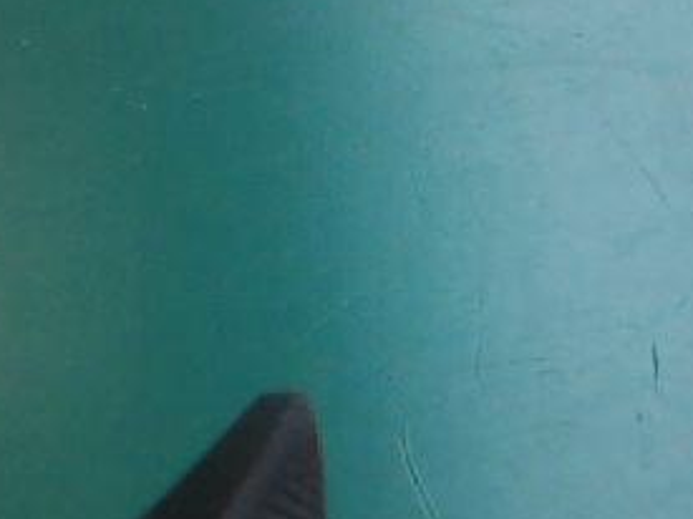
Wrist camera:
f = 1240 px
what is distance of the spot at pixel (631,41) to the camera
Approximately 29.9 cm.
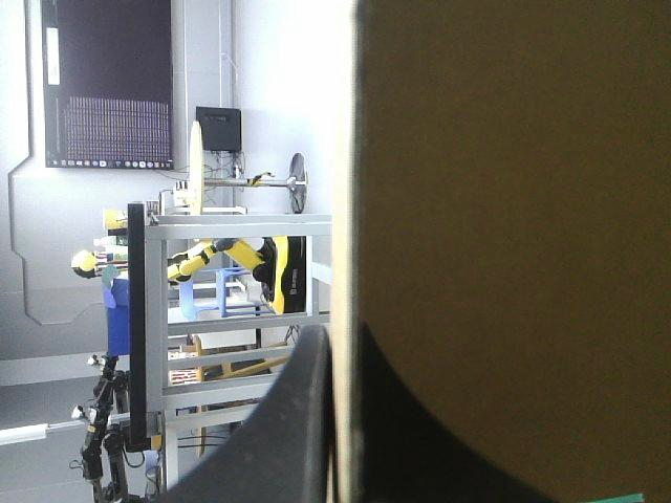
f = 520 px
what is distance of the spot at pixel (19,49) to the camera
Approximately 449.8 cm.
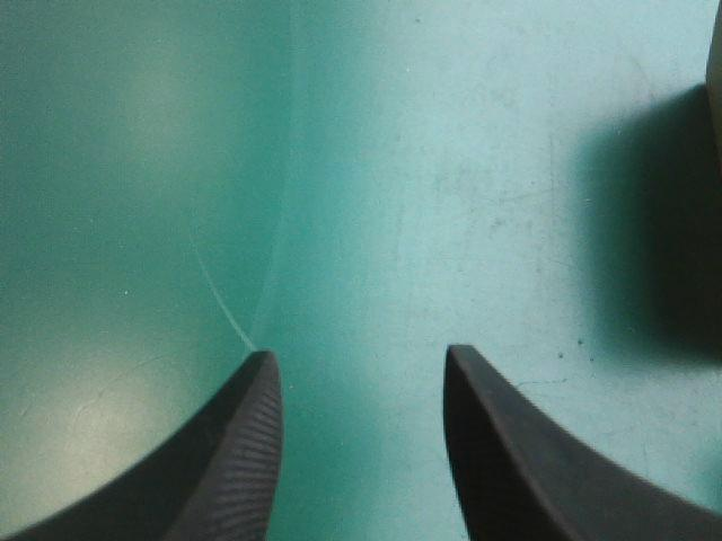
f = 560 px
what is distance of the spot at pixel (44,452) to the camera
Approximately 28.6 cm.
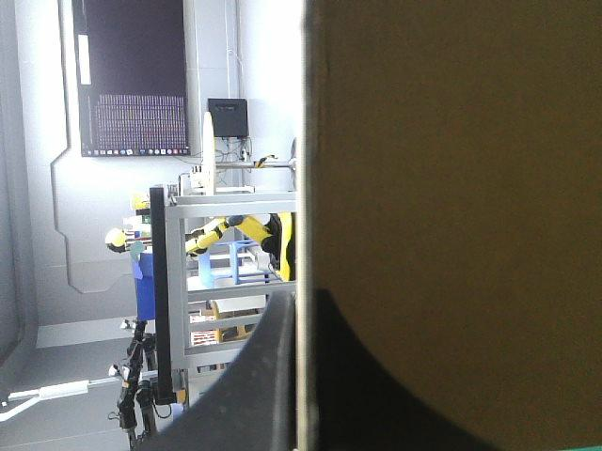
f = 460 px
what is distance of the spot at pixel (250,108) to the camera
Approximately 514.7 cm.
